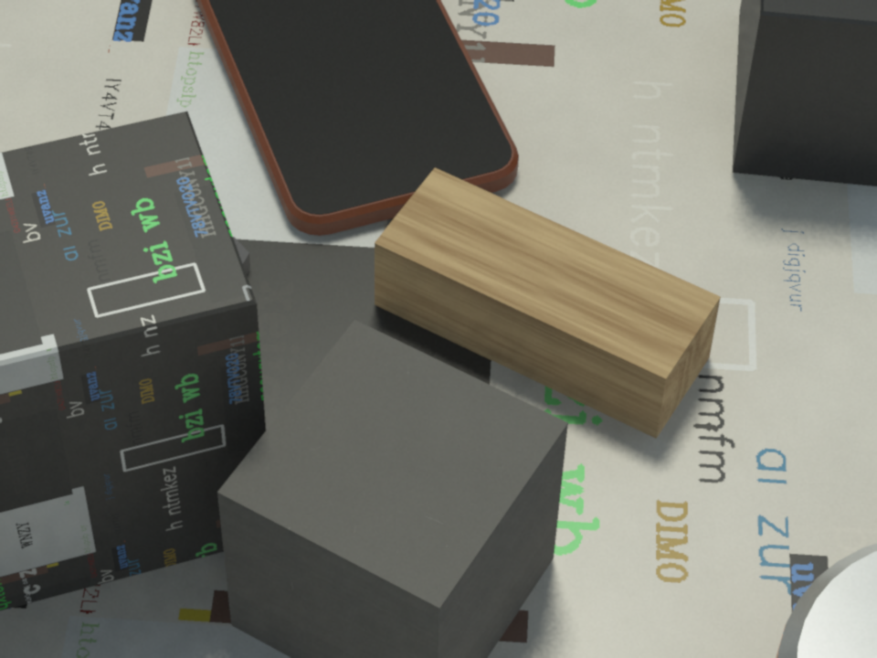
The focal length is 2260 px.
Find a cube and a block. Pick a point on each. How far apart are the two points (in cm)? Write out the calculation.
Cube: at (391, 509), depth ≈ 50.9 cm
Block: at (545, 301), depth ≈ 58.9 cm
Gap in the image plane ≈ 6.2 cm
Depth gap = 58.9 - 50.9 = 8.0 cm
Distance = sqrt(gap in the image plane^2 + depth gap^2) = sqrt(6.2^2 + 8.0^2) = 10.1 cm
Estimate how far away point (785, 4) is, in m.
0.604
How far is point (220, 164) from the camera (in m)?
0.651
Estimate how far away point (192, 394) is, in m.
0.515
